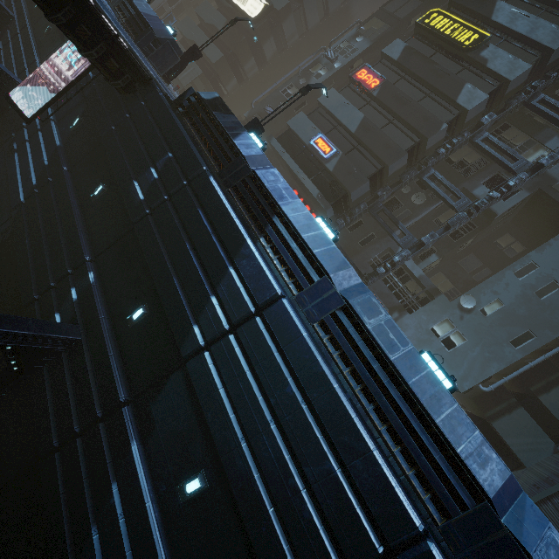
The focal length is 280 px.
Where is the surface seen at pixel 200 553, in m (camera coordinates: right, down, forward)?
(-1.95, 6.76, 6.90)

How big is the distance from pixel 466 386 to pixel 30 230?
24319mm

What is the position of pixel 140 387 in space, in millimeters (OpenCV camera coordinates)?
(-4416, 3419, 8859)

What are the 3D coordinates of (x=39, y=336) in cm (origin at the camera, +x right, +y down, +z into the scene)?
(-755, 180, 880)

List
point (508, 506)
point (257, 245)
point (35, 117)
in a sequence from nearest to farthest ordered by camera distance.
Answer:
point (508, 506) → point (257, 245) → point (35, 117)

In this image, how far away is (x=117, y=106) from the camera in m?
13.8

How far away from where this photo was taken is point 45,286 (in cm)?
1148

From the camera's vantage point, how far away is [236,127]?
11.8 meters

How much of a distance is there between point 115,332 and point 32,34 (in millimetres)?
26166

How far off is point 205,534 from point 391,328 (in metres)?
7.06

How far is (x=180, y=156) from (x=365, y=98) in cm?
1723

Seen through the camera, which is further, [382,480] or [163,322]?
[163,322]

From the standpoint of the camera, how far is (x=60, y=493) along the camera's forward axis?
8.41 meters

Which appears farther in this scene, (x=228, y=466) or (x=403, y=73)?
(x=403, y=73)

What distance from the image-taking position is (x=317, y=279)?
8.29 m

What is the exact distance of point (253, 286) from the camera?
8.37 meters

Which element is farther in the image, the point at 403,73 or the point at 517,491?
the point at 403,73

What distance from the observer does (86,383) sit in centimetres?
932

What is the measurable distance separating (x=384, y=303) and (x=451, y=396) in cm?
1262

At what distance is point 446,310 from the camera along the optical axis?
58.3 feet

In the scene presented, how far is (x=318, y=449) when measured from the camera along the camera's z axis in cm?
655

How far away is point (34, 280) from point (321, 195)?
16.7m

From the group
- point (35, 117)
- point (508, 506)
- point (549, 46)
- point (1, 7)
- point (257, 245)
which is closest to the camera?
point (508, 506)
